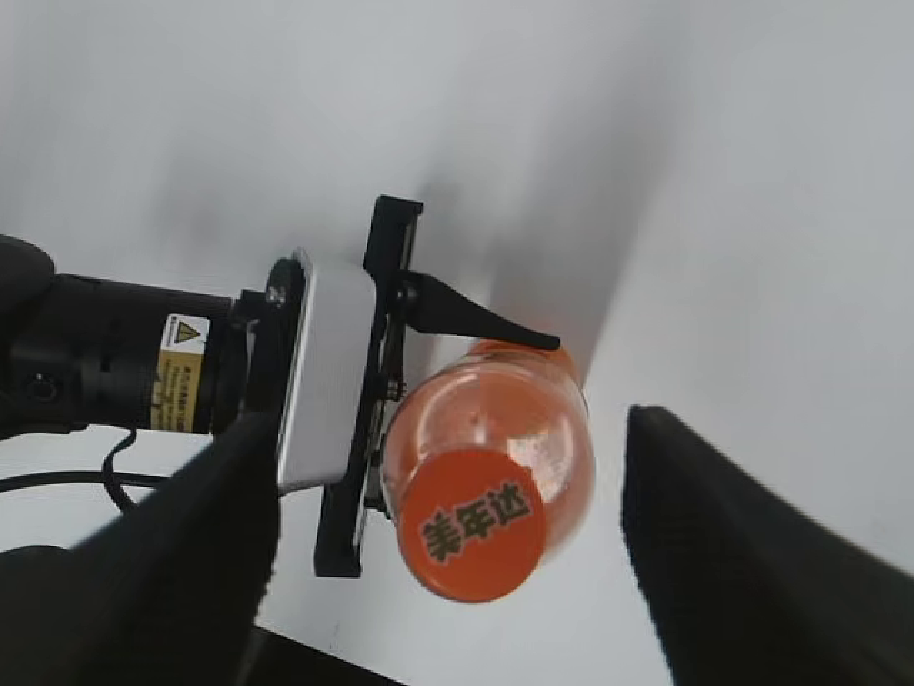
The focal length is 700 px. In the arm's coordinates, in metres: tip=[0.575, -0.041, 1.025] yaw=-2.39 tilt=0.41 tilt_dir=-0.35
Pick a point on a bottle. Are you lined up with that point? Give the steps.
Bottle: at (487, 468)
Where the gripper would land: (496, 396)
Error right in the image: about 0.003 m
Error up in the image: about -0.007 m
Image right, in the arm's axes = (cos(yaw), sin(yaw)) = (cos(-2.39), sin(-2.39)) = (-0.731, -0.683)
Image up, in the arm's axes = (-sin(yaw), cos(yaw)) = (0.683, -0.731)
Move = error right * image right + error up * image up = 0.003 * (-0.731, -0.683) + (-0.007) * (0.683, -0.731) = (-0.007, 0.003) m
Goal = tip + move = (0.575, -0.041) + (-0.007, 0.003) = (0.568, -0.038) m
Length of the move = sqrt((-0.007)^2 + 0.003^2) = 0.008 m
Lined up (within 0.02 m)? 0.008 < 0.02, so yes
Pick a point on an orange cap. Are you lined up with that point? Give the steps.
Orange cap: at (471, 522)
Where the gripper would land: (496, 396)
Error right in the image: about 0.001 m
Error up in the image: about -0.017 m
Image right, in the arm's axes = (cos(yaw), sin(yaw)) = (cos(-2.39), sin(-2.39)) = (-0.731, -0.683)
Image up, in the arm's axes = (-sin(yaw), cos(yaw)) = (0.683, -0.731)
Move = error right * image right + error up * image up = 0.001 * (-0.731, -0.683) + (-0.017) * (0.683, -0.731) = (-0.012, 0.012) m
Goal = tip + move = (0.575, -0.041) + (-0.012, 0.012) = (0.563, -0.029) m
Length of the move = sqrt((-0.012)^2 + 0.012^2) = 0.017 m
Lined up (within 0.02 m)? 0.017 < 0.02, so yes
